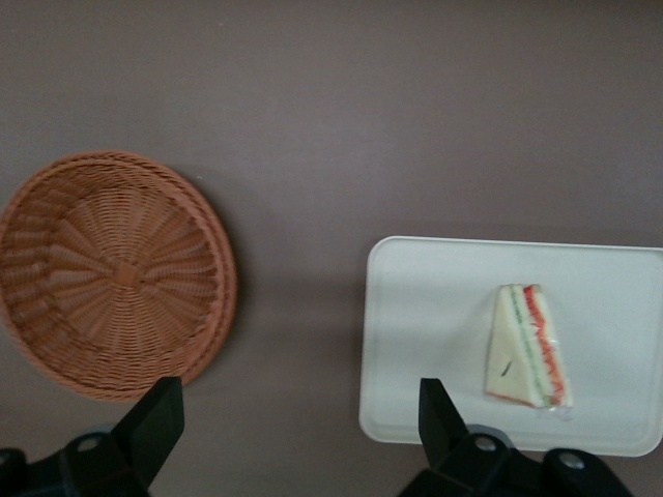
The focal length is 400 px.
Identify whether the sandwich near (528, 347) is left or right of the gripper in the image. Right
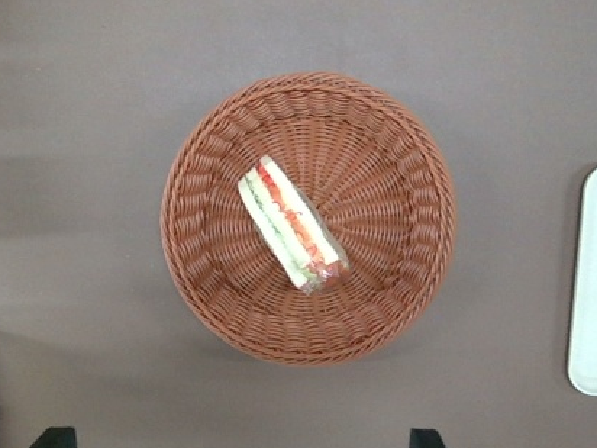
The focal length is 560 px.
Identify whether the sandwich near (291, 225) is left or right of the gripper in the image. Right
